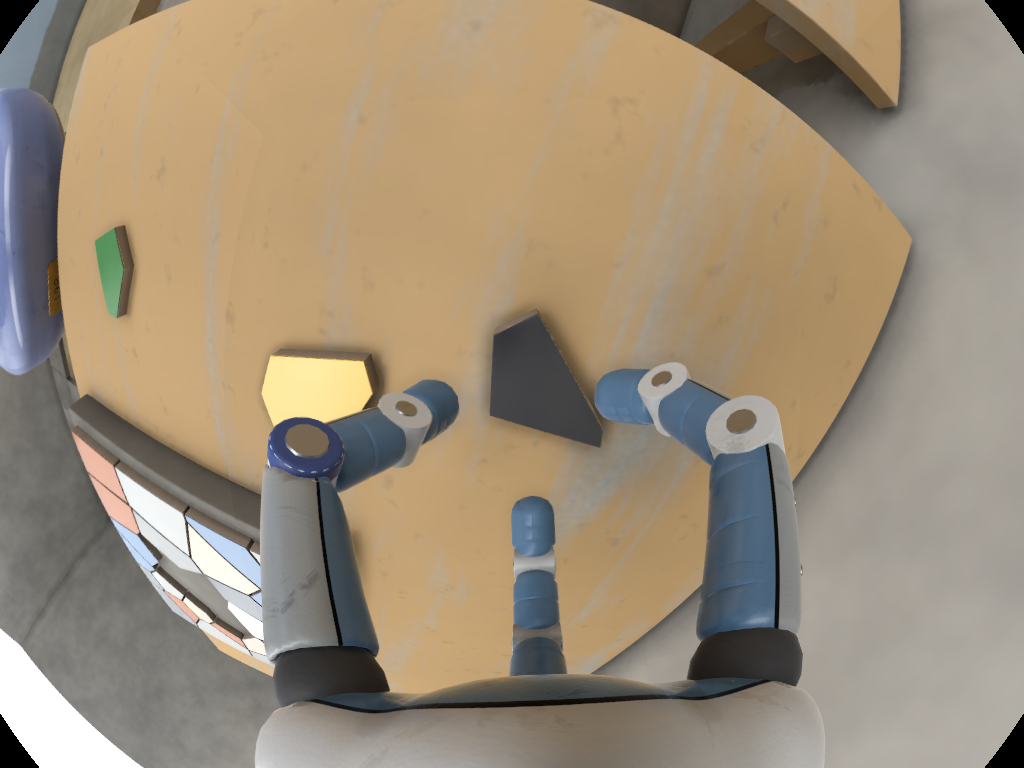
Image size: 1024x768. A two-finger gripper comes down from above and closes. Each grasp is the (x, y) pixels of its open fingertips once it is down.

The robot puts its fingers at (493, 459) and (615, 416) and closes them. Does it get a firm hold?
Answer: No

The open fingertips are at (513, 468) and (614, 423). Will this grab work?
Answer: No

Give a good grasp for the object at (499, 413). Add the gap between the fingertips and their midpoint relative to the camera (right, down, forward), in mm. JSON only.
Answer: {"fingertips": [[477, 422], [596, 363]], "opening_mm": 64, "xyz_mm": [11, 5, 171]}

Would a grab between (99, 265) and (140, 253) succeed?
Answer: Yes

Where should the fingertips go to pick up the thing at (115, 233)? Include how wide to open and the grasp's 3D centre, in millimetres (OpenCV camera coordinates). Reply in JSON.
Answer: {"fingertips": [[96, 272], [142, 234]], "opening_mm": 82, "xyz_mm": [-267, -87, 131]}

